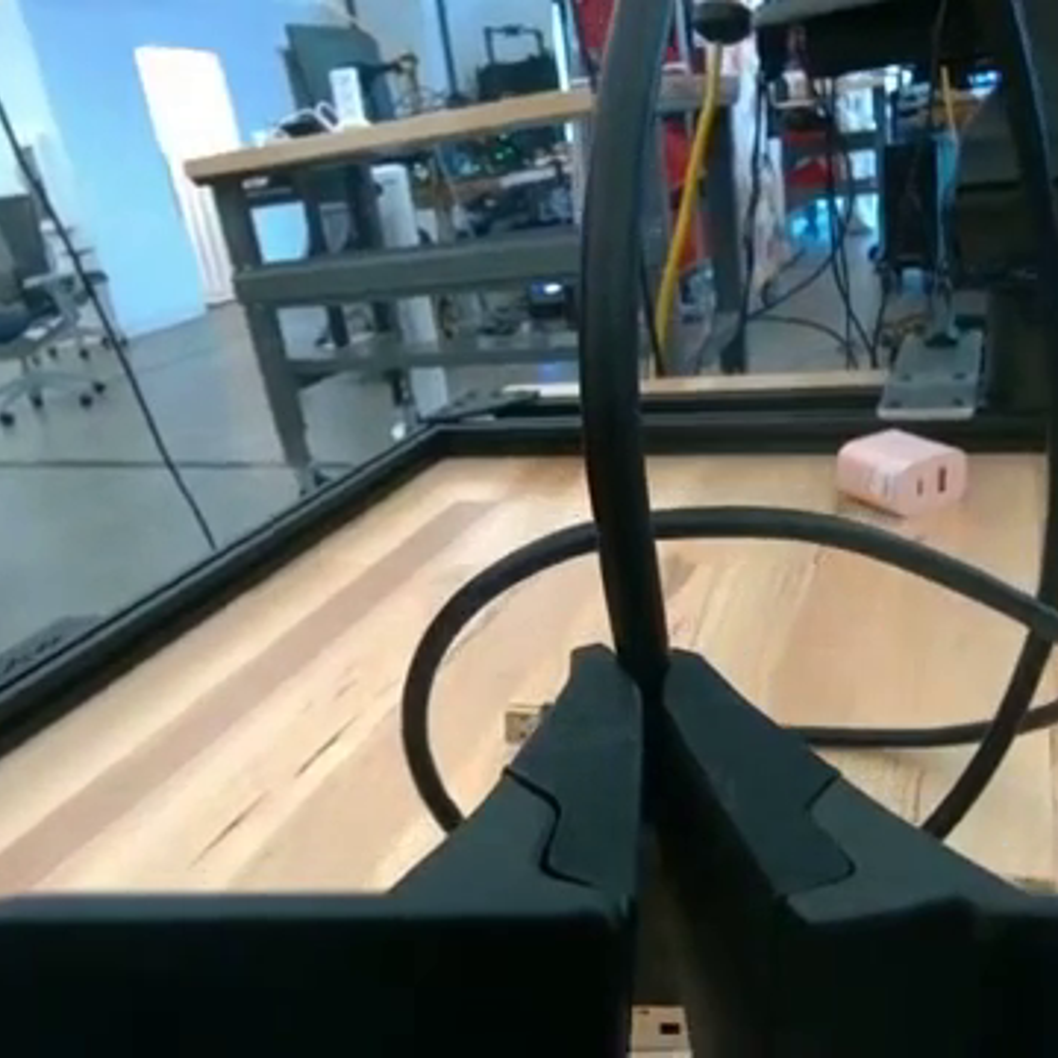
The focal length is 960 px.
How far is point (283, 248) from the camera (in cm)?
291.2
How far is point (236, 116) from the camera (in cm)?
486.8
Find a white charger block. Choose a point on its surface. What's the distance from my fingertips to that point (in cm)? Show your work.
Where the fingertips would meet: pixel (651, 704), depth ≈ 11.0 cm
White charger block: pixel (897, 471), depth ≈ 41.6 cm
Forward = object depth − fingertip depth = 41.6 − 11.0 = 30.6 cm
Right of the fingertips ≈ 13.6 cm
Down from the fingertips ≈ -4.8 cm
Distance = √(forward² + right² + down²) = √(30.6² + 13.6² + (-4.8)²) = 33.8 cm
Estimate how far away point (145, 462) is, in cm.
347.9
